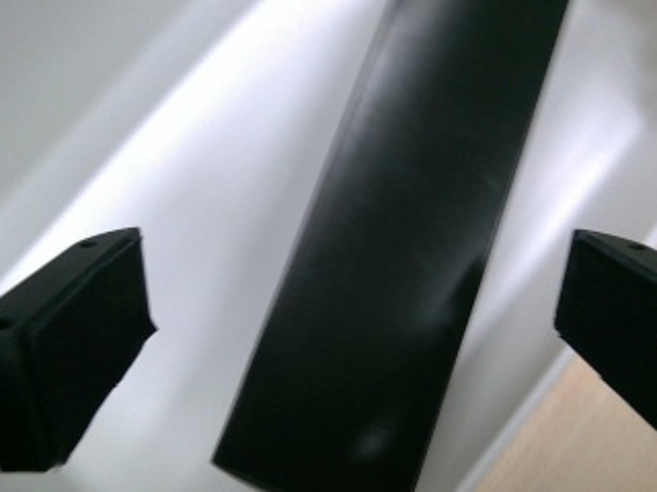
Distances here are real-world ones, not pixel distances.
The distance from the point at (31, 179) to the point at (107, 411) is 101 millimeters.
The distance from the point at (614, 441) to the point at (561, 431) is 18 millimeters.
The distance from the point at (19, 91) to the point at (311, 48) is 113 millimeters.
